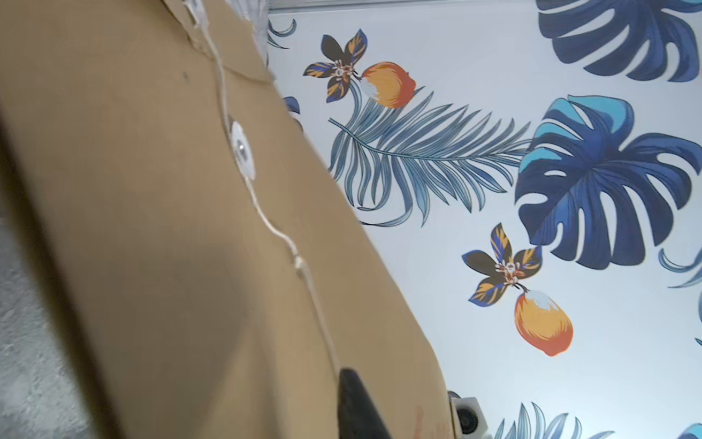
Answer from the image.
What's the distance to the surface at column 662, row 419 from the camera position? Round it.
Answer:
~59 centimeters
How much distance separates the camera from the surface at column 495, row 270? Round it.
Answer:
~60 centimeters
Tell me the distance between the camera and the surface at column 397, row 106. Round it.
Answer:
~61 centimeters
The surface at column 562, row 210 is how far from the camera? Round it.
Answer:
~60 centimeters
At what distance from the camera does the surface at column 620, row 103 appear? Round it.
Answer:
~59 centimeters
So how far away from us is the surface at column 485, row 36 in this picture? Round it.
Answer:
~60 centimeters
